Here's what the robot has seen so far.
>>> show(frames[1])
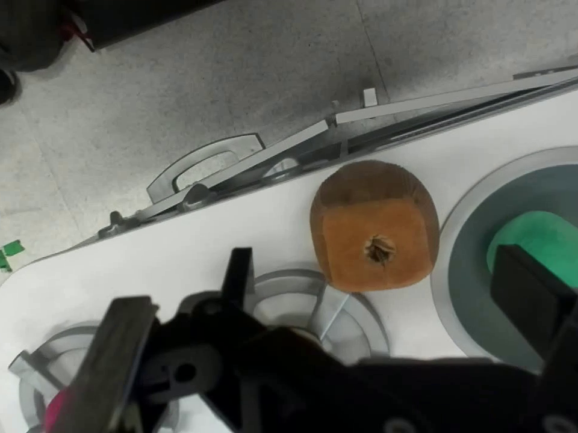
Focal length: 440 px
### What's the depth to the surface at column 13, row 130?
809 millimeters.

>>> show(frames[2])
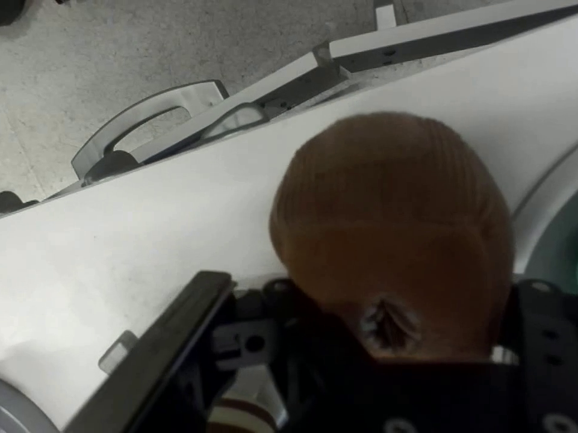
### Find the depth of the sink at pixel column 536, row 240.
157 millimeters.

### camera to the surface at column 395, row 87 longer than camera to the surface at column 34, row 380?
Nope.

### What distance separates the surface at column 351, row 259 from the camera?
111 millimeters.

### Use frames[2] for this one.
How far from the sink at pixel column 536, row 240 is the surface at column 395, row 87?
76 millimeters.

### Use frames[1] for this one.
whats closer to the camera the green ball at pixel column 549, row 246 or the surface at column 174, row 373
The surface at column 174, row 373.

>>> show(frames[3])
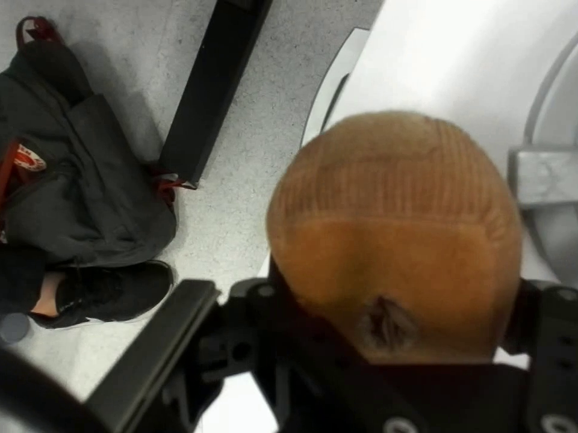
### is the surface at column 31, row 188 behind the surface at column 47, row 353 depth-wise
Nope.

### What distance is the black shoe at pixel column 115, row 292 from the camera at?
701 millimeters.

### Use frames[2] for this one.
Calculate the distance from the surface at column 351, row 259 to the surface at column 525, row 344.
42 millimeters.

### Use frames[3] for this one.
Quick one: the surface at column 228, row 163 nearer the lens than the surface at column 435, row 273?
Nope.

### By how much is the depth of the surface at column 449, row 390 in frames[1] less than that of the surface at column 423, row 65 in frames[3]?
71 millimeters.

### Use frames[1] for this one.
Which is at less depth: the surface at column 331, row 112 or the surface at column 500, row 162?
The surface at column 500, row 162.

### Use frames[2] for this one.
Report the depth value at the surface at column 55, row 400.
227 millimeters.

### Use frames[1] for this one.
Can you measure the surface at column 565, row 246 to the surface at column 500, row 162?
67 millimeters.

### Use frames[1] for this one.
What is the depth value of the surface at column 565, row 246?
278 millimeters.

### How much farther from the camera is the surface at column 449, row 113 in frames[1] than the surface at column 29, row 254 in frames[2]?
153 millimeters.

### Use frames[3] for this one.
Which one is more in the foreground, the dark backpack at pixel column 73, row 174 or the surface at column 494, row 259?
The surface at column 494, row 259.

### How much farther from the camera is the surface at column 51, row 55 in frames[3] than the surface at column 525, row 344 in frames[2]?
578 millimeters.

